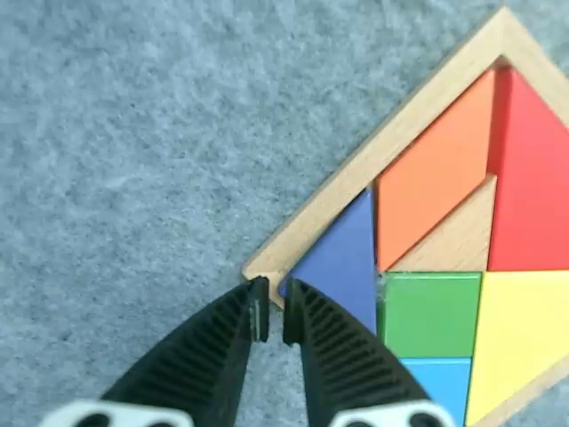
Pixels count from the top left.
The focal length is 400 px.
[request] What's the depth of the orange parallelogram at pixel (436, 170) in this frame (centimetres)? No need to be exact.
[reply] 13 cm
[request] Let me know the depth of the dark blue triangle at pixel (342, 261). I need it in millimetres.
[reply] 136 mm
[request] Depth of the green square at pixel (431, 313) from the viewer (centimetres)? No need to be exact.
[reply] 15 cm
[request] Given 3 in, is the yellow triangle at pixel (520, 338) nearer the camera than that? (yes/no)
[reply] no
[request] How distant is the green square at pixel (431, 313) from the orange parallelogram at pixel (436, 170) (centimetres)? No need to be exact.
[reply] 5 cm
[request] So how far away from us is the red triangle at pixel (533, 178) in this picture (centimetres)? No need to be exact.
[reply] 13 cm
